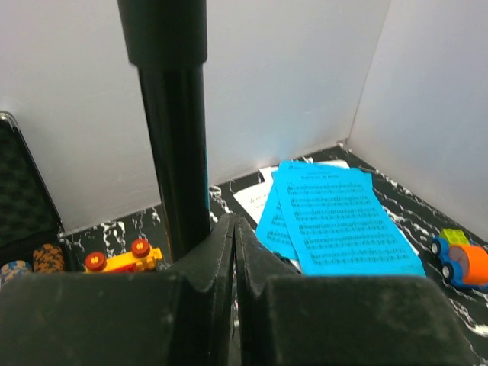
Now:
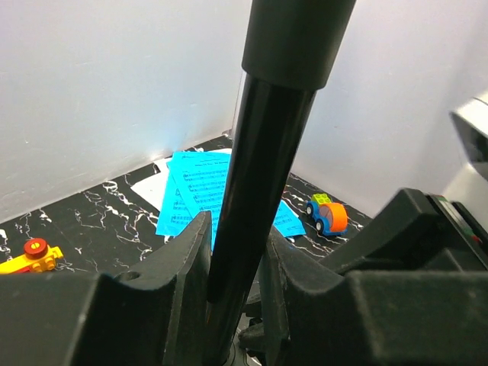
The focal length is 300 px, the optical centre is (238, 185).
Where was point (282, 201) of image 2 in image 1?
[399, 231]
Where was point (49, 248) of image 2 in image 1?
[151, 250]
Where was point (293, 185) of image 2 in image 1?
[416, 212]
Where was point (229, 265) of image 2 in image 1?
moved
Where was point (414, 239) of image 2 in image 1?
moved
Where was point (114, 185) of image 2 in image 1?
[218, 191]
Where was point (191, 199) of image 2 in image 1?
[291, 215]
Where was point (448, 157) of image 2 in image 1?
out of view
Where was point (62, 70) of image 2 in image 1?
hidden
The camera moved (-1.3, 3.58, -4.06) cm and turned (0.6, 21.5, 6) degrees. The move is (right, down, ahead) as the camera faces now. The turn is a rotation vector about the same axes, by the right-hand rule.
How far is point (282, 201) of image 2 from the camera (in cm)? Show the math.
Same point in image 1: (399, 231)
Lens distortion: small
Corrected for the turn = (399, 231) rotated by (-0.6, -21.5, -6) degrees = (277, 219)
Disparity in y = 219 - 201 = 18 px
Pixels from centre = 219 - 185 = 34 px
Depth = (focal length * move down - pixels from centre * move ahead) / disparity = (300 * 3.58 - 34 * (-4.06)) / 18 = (1074 - (-138.04)) / 18 = 1212.04 / 18 = 67.3 cm
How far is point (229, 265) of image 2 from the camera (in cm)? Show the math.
Same point in image 1: it moved, so can't triangulate
Depth ≈ 10.9 cm
